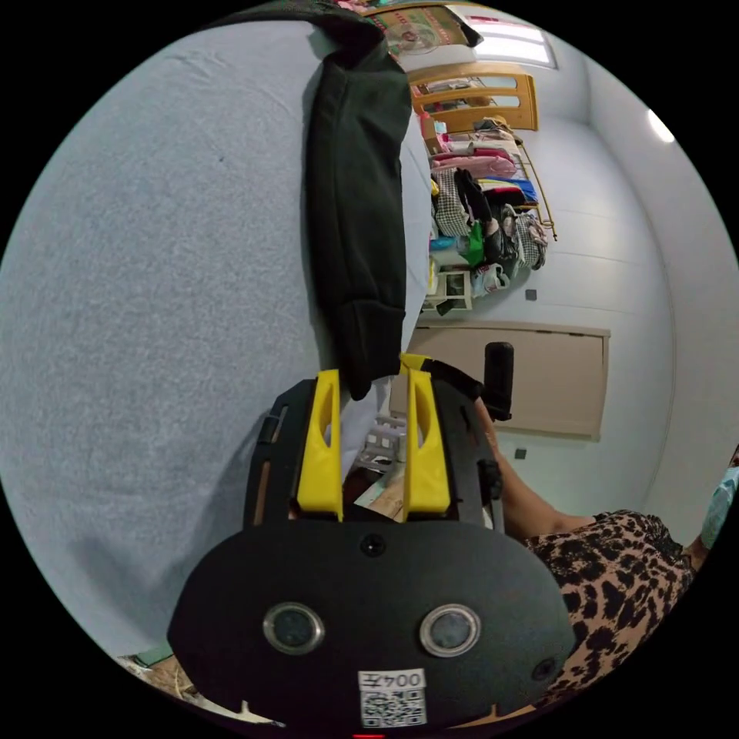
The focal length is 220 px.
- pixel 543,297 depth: 183 cm
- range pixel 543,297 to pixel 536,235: 73 cm
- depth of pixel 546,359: 187 cm
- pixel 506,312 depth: 205 cm
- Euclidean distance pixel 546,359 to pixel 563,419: 69 cm
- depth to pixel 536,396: 194 cm
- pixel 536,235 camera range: 135 cm
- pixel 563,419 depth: 179 cm
